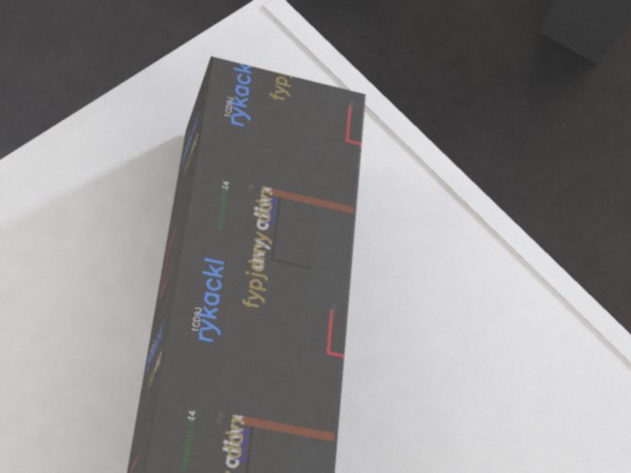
What's the depth of the spot at <5, 247> in this frame? Roughly is fine. 345 millimeters
what is distance of the spot at <463, 436> to the camera
Roughly is fine. 356 millimeters
How much is the distance from the spot at <347, 197> to the spot at <347, 464>? Roughly is fine. 73 millimeters
Check if the spot at <85, 414> is closer to camera than the spot at <564, 267>. (Y/N) Y
How far away does the spot at <269, 26> sit from the point where this was shot? Roughly is fine. 409 millimeters
